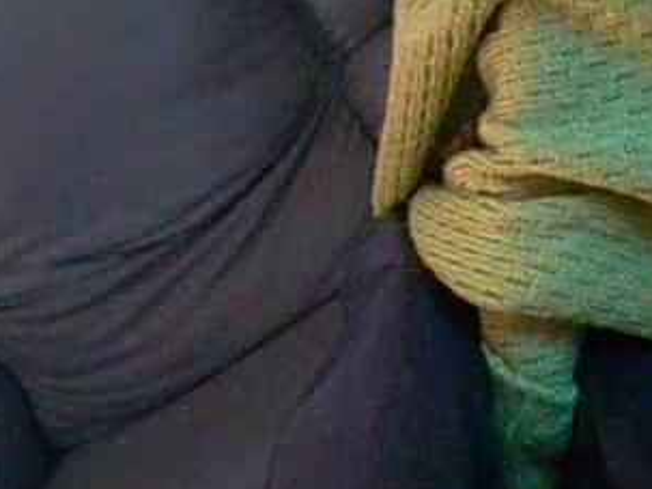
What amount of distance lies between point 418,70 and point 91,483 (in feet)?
3.082

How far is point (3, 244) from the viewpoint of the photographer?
0.999 m

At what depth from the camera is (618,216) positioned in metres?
0.063

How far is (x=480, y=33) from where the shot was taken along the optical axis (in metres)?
0.067

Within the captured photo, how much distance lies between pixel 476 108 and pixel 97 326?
965 millimetres

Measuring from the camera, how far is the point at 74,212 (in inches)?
38.77

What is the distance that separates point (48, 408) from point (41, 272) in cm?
15.2

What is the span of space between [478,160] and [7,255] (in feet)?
3.286

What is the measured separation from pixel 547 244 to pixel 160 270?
0.946 m

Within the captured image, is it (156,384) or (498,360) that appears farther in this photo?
(156,384)

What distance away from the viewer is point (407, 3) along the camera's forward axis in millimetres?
76

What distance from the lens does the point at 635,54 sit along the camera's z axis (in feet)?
0.200

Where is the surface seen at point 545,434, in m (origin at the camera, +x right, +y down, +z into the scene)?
(0.017, 0.014, 0.065)

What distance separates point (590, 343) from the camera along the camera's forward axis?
6.6 centimetres

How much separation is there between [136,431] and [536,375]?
3.131 ft

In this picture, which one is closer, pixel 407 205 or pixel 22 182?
pixel 407 205

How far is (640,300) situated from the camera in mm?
63

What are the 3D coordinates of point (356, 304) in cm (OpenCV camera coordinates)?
(0.3, 0.5, 7.2)

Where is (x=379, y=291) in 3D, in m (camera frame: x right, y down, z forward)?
(0.005, 0.004, 0.071)

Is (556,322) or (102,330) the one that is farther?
(102,330)

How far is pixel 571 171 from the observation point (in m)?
0.062
